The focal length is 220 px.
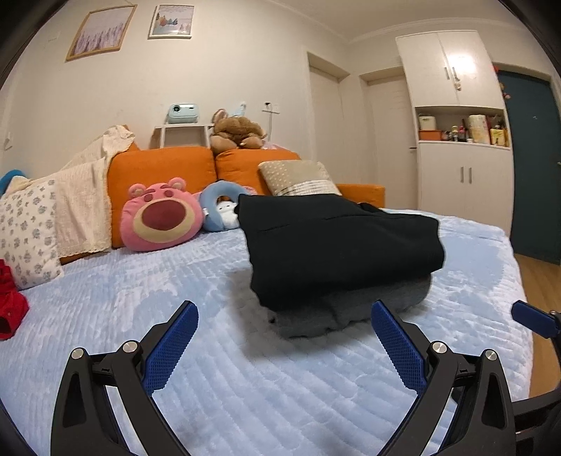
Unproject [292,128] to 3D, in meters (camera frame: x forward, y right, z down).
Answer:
(1.636, 0.081, -0.947)

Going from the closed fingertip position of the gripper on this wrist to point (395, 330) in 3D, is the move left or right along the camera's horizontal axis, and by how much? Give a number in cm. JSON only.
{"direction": "right", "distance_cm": 5.1}

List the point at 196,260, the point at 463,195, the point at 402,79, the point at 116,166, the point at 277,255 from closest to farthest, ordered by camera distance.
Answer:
the point at 277,255, the point at 196,260, the point at 116,166, the point at 463,195, the point at 402,79

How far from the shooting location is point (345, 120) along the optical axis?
227.6 centimetres

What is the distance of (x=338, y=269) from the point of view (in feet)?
0.675

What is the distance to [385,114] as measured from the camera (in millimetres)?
2103

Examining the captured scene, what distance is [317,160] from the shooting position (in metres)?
2.044

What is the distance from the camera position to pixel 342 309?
237mm

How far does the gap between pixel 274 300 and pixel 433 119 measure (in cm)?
214.7

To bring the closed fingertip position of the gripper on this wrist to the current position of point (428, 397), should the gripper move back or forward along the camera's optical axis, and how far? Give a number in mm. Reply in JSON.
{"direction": "back", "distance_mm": 90}

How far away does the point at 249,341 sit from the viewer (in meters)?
0.241

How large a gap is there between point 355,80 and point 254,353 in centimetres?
291.5

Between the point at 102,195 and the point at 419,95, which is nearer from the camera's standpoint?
the point at 102,195

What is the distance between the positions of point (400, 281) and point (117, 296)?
0.503 meters

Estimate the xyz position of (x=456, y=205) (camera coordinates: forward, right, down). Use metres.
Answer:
(1.427, 1.508, -0.314)

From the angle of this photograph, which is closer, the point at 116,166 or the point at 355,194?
the point at 116,166

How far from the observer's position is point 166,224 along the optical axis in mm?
687

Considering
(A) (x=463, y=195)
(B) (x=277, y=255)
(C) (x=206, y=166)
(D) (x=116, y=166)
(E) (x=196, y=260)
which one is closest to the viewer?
(B) (x=277, y=255)

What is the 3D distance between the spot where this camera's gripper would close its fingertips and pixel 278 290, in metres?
0.066

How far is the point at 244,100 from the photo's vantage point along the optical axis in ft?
4.334

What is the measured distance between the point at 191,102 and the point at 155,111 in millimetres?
245

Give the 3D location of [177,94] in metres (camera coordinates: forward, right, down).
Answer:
(1.025, -0.669, -0.934)

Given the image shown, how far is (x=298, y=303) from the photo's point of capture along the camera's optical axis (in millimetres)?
207

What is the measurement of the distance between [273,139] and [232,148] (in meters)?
0.535

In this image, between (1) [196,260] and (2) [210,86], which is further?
(2) [210,86]

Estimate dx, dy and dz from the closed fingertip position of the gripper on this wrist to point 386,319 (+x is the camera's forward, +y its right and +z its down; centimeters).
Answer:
(-3.7, 5.1, 0.3)

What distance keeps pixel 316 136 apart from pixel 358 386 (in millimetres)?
2212
